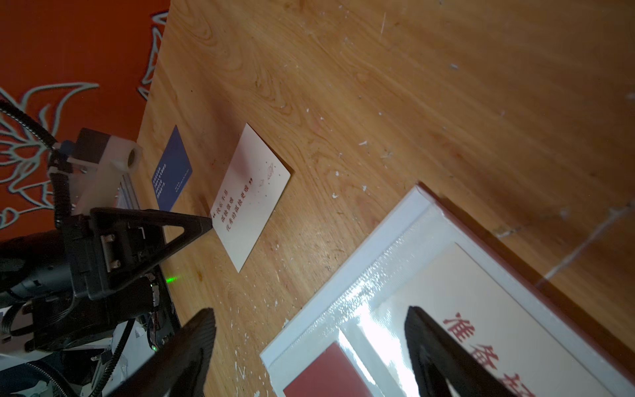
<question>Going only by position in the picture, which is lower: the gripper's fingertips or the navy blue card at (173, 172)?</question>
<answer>the gripper's fingertips</answer>
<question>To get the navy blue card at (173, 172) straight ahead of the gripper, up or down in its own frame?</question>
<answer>down</answer>
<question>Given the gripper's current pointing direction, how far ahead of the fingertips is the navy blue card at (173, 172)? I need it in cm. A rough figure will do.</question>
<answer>roughly 30 centimeters</answer>
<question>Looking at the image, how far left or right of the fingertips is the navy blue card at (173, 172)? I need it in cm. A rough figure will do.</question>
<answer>left: 25 centimeters</answer>
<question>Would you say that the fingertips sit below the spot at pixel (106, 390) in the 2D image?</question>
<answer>no</answer>
